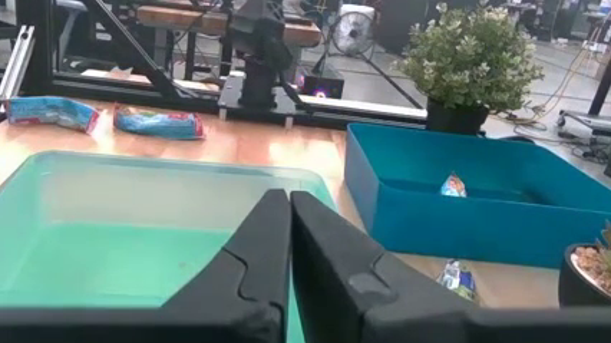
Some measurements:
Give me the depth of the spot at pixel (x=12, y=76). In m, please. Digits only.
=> 0.62
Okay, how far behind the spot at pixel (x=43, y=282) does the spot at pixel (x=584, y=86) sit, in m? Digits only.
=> 3.55
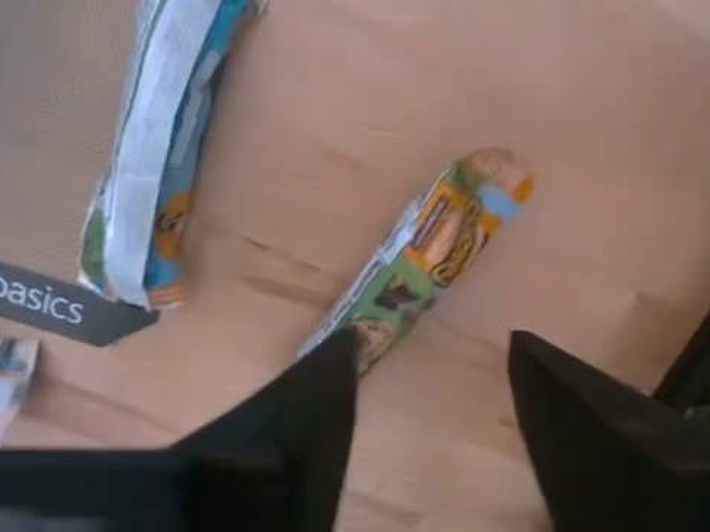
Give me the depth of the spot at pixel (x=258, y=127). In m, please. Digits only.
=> 0.18
